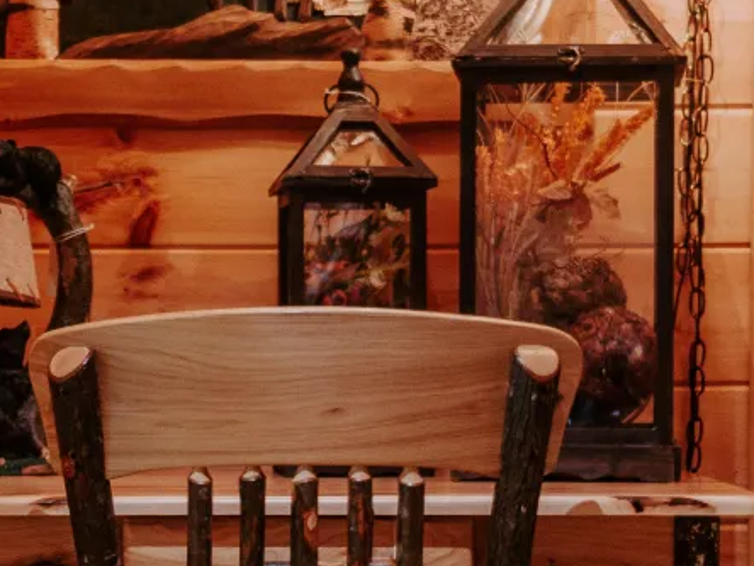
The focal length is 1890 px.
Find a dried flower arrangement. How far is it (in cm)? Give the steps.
Location: (554, 225)
Edges: (530, 85), (605, 422)
Apparent size = √((605 - 530)² + (422 - 85)²) = 345 px
True size ≈ 41.0 cm
Distance = focal length × true size / apparent size = 1890 × 41.0 / 345 = 224.6 cm
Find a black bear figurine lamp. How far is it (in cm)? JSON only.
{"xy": [9, 279], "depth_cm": 236.1}
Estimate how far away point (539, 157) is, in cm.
225.2
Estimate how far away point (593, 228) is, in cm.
225.0
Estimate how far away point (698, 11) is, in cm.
257.9
